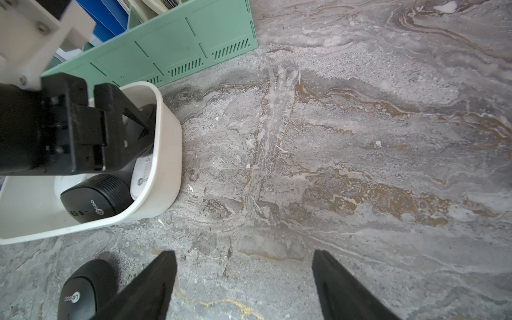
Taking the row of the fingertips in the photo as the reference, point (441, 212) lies above it.
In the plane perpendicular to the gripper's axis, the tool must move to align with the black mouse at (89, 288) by 17 cm to the left and 12 cm down.
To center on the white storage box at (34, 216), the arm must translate left.
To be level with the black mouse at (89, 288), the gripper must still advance 5 cm.
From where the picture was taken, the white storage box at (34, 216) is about 25 cm away.
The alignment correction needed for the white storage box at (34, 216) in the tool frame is 29 cm to the left and 9 cm down.
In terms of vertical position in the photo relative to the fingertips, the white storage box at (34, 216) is further up.
